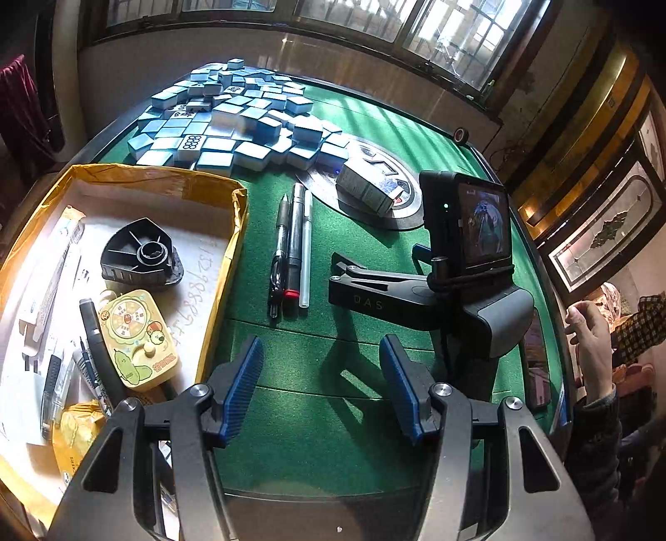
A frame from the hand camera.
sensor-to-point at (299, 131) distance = 31.6 cm.
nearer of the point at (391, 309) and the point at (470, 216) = The point at (470, 216).
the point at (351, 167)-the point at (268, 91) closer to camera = The point at (351, 167).
